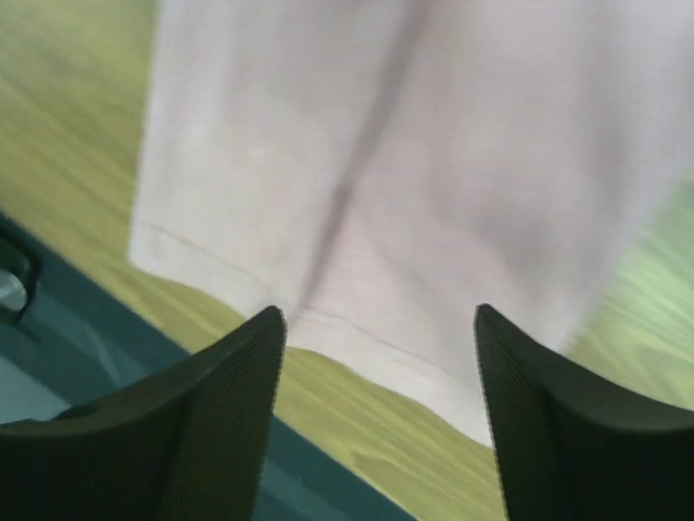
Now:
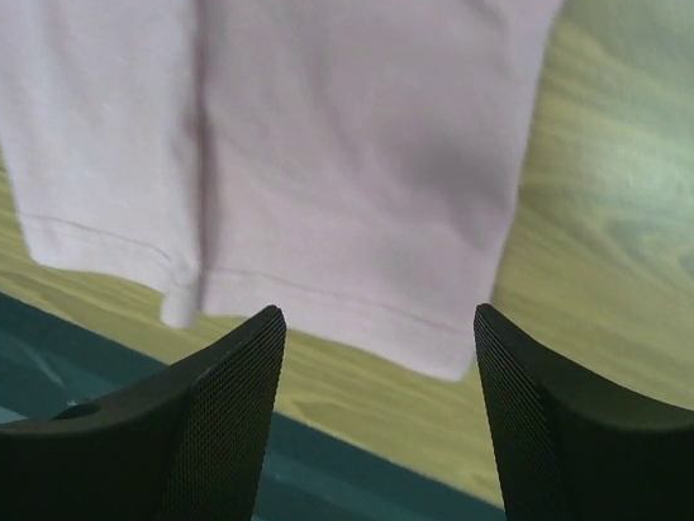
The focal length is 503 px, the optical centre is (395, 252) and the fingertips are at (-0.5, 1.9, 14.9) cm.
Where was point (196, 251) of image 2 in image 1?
[300, 290]
